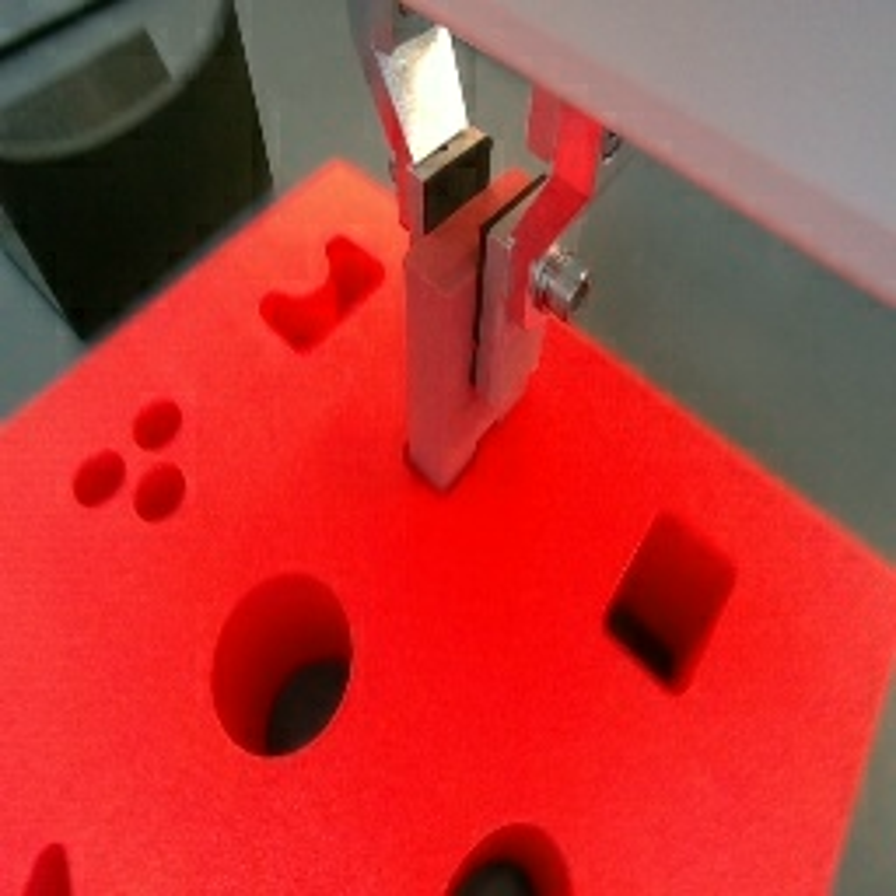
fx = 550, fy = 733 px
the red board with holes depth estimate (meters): 0.15
